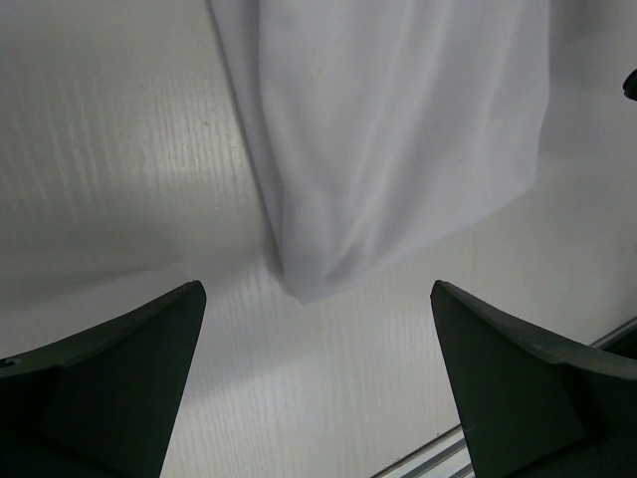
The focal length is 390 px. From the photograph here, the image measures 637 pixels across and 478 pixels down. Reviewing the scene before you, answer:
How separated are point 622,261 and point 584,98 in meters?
0.180

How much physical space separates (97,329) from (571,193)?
324 millimetres

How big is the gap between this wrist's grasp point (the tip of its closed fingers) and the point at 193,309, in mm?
41

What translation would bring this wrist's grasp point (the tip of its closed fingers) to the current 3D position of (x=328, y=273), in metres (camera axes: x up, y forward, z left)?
(0.003, 0.049, -0.011)

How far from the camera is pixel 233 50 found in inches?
6.03

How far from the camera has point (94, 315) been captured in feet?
0.508

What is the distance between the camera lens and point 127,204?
15.1cm

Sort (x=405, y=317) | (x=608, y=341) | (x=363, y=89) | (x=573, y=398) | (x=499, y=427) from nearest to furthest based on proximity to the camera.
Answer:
(x=573, y=398) → (x=499, y=427) → (x=363, y=89) → (x=405, y=317) → (x=608, y=341)

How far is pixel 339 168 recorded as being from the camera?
0.187 m

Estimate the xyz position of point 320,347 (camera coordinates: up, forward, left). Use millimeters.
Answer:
(-54, 209, -6)

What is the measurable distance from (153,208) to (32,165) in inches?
1.61

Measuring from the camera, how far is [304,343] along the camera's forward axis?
0.203 metres

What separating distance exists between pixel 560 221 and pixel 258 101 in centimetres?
25.3

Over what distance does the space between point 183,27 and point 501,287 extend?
248mm

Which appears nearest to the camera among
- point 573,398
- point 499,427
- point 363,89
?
point 573,398

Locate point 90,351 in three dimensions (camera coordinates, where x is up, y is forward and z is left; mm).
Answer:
(-23, 84, 47)

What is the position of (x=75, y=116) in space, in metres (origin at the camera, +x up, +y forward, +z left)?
(0.045, 0.137, 0.082)

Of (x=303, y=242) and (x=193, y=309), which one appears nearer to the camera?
(x=193, y=309)

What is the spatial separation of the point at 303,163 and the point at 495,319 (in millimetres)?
108

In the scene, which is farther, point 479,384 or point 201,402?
point 201,402

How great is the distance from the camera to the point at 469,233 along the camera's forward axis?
241mm

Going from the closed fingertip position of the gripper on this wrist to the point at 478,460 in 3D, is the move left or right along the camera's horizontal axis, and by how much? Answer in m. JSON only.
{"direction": "right", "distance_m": 0.049}

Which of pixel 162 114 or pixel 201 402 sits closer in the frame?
pixel 162 114

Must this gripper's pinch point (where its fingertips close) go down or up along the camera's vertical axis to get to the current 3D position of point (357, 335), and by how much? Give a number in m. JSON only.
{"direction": "down", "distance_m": 0.033}

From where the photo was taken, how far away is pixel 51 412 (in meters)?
0.068

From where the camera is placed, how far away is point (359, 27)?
0.174m

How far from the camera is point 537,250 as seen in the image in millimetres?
285
